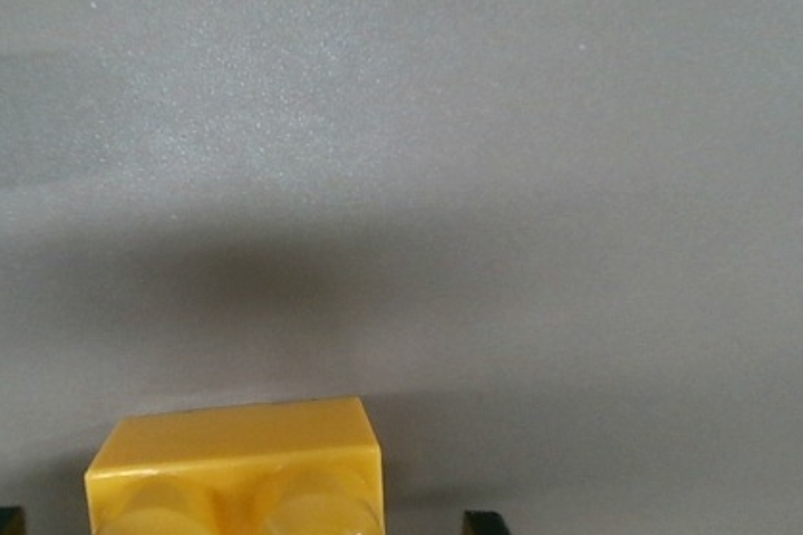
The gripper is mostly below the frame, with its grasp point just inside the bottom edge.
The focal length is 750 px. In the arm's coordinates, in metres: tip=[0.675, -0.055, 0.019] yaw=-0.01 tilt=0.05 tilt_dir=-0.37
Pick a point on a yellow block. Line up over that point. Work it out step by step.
Yellow block: at (225, 501)
Going straight down, the gripper lands at: (246, 527)
Error right in the picture ≈ -0.004 m
Error up in the picture ≈ 0.011 m
Picture right, in the arm's axes = (cos(yaw), sin(yaw)) = (cos(-0.01), sin(-0.01)) = (1.000, -0.010)
Picture up, in the arm's axes = (-sin(yaw), cos(yaw)) = (0.010, 1.000)
Move = error right × picture right + error up × picture up = -0.004 × (1.000, -0.010) + 0.011 × (0.010, 1.000) = (-0.004, 0.011) m
New position = tip + move = (0.675, -0.055) + (-0.004, 0.011) = (0.671, -0.044) m
Distance to move = √((-0.004)² + 0.011²) = 0.012 m
Already lined up (within 0.02 m)? 0.012 < 0.02, so yes
